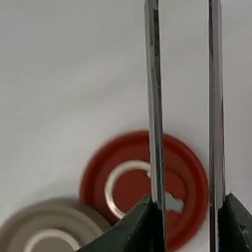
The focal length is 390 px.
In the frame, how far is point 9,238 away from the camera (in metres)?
0.351

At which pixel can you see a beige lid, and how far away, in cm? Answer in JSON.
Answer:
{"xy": [45, 241], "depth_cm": 34.0}

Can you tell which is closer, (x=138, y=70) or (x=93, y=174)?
(x=93, y=174)

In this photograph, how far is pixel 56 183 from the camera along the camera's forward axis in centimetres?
37.5

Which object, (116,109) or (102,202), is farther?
(116,109)

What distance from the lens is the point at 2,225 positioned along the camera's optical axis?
1.151 feet

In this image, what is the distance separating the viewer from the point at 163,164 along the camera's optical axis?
0.347 m

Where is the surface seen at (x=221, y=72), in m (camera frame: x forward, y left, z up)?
(0.367, -0.091, 0.052)

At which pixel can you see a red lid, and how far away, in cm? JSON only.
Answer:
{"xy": [178, 172], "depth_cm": 34.7}

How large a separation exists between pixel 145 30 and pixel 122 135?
10.7cm

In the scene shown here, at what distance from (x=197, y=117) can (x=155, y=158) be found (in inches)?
2.29

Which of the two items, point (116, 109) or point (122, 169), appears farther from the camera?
point (116, 109)

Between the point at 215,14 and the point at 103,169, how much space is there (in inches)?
7.21

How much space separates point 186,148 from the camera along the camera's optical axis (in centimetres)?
34.5

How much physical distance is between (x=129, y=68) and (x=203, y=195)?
0.459ft

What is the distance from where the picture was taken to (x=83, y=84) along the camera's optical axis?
1.264 feet

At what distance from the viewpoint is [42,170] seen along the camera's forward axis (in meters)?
0.379

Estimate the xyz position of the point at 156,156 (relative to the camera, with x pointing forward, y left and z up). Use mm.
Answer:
(346, -28, -27)

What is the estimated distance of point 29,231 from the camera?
34.7 centimetres
